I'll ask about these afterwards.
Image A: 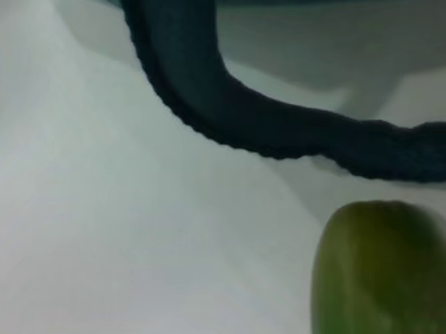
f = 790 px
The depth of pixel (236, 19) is 10.4 in.
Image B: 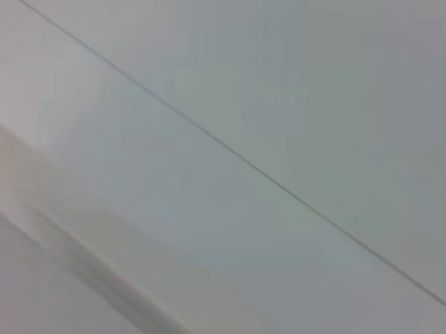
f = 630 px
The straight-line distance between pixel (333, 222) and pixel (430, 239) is 4.5 in.
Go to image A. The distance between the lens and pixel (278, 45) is 10.2 in.
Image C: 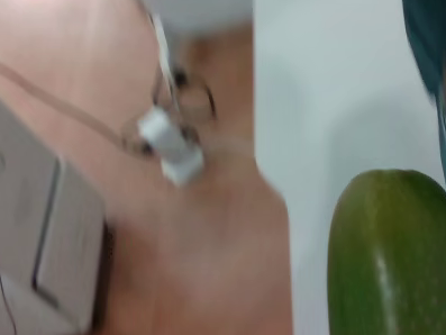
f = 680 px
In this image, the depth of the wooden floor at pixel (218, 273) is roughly 56.8 in.
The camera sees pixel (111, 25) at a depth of 90.6 in.
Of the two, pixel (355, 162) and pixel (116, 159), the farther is pixel (116, 159).
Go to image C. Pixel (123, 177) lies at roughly 69.6 in from the camera.
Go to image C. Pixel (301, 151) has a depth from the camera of 18.5 in.
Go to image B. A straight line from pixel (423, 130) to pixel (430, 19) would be 4.1 in long.
